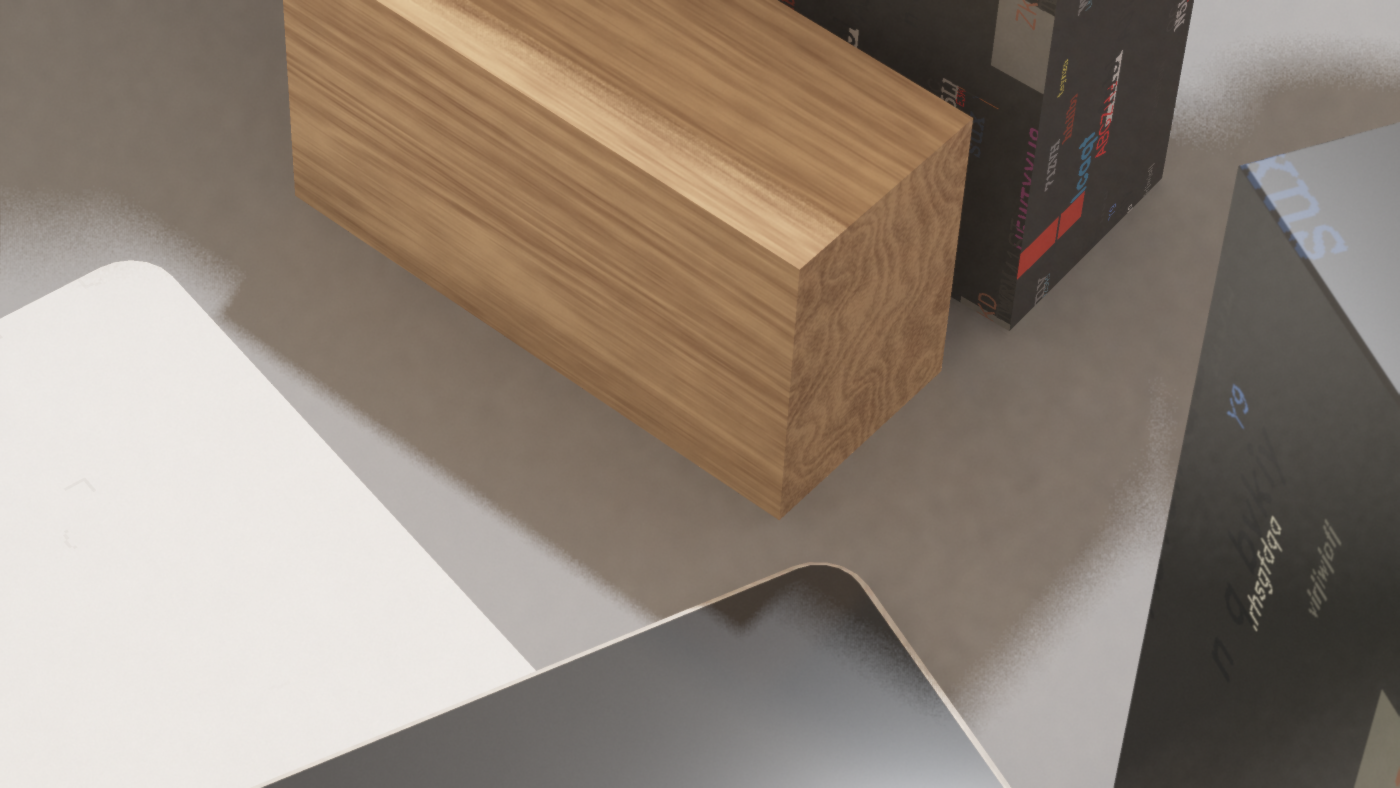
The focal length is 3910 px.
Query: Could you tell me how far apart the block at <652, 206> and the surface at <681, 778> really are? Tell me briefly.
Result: 10.9 cm or so.
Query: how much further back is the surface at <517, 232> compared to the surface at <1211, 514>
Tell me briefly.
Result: Approximately 17.5 cm.
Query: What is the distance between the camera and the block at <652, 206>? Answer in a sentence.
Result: Its depth is about 74.8 cm.
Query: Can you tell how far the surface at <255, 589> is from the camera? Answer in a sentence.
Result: It's 76.8 cm away.
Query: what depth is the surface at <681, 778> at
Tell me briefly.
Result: About 73.2 cm from the camera.
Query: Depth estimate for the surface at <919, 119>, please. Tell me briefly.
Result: Around 75.4 cm.
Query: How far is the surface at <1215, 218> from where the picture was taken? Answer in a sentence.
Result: That's 84.3 cm.
